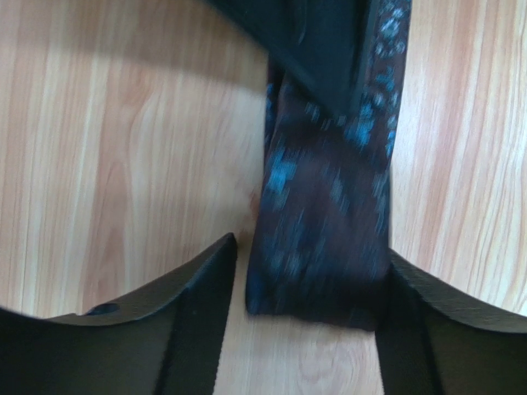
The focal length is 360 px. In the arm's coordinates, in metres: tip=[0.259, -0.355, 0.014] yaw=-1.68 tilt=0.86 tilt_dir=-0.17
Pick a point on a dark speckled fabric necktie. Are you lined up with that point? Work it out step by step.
Dark speckled fabric necktie: pixel (318, 277)
Where the gripper would land if lowered straight down: (300, 246)
Error right in the image ≈ 0.002 m
Error up in the image ≈ -0.004 m
Image right, in the arm's axes = (cos(yaw), sin(yaw)) = (cos(-1.68), sin(-1.68)) = (-0.109, -0.994)
Image up, in the arm's axes = (-sin(yaw), cos(yaw)) = (0.994, -0.109)
Move = error right × image right + error up × image up = 0.002 × (-0.109, -0.994) + (-0.004) × (0.994, -0.109) = (-0.004, -0.002) m
New position = tip + move = (0.259, -0.355) + (-0.004, -0.002) = (0.255, -0.357) m
Distance to move = √((-0.004)² + (-0.002)²) = 0.004 m
Lined up (within 0.02 m)? 0.004 < 0.02, so yes
